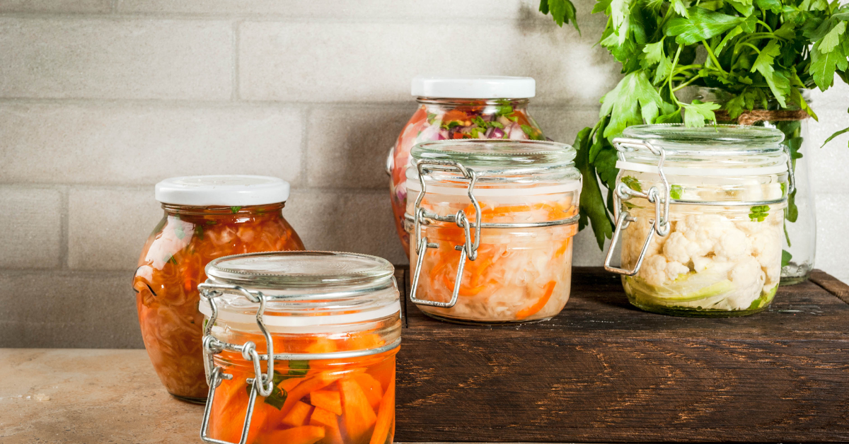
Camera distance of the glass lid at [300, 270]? 54.9 cm
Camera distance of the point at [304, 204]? 82.8 cm
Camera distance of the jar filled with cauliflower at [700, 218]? 63.5 cm
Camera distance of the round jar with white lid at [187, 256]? 66.3 cm
